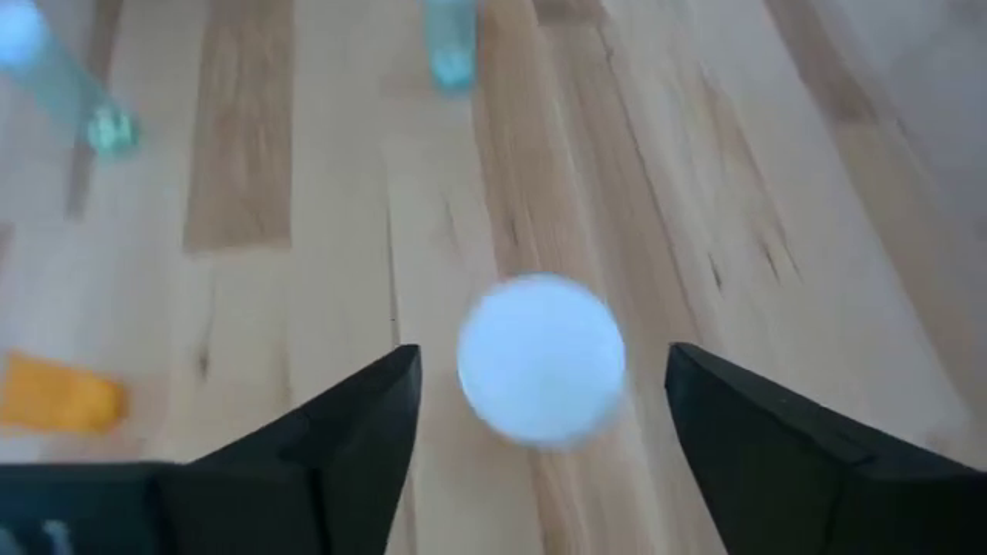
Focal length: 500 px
The cap lies roughly 2.1 cm from the fingertips.
